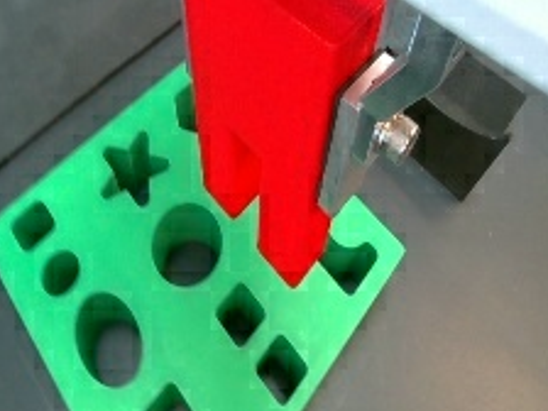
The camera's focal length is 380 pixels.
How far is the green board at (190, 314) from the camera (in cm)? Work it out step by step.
True span ≈ 23.8 cm
Opposite edges: (29, 192), (306, 402)
Span in pixels = √((306 − 29)² + (402 − 192)²) = 348 px
Depth = focal length × true span / span in pixels = 380 × 23.8 / 348 = 26.0 cm
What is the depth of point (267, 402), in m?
0.246
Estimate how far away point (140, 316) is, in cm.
26.5
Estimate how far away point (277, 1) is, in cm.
10.6
